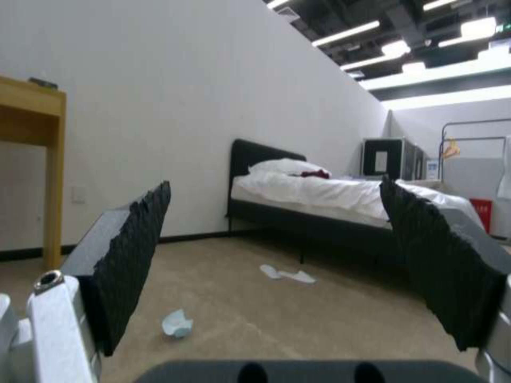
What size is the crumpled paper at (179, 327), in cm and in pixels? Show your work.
Physical size ≈ 10.4 cm
Edges: (167, 315), (186, 335)
Apparent size = √((186 − 167)² + (335 − 315)²) = 28 px
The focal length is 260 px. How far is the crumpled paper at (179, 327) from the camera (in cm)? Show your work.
Depth = focal length × physical size ÷ apparent size = 260 × 10.4 ÷ 28 = 96.6 cm
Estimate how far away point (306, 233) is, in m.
2.142
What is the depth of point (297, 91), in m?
3.611
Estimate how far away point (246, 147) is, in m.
2.919
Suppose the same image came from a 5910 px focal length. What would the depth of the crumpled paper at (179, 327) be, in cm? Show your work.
Depth = focal length × physical size ÷ apparent size = 5910 × 10.4 ÷ 28 = 2195.1 cm
